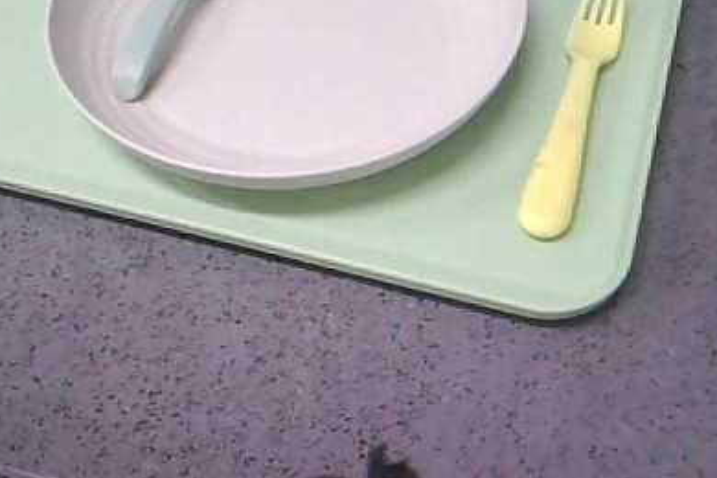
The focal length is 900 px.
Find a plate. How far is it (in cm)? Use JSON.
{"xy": [366, 26], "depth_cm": 45.4}
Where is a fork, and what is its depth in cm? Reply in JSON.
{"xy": [596, 32], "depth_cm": 44.5}
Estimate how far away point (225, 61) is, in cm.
44.3
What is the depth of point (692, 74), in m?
0.43
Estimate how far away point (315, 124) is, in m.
0.42
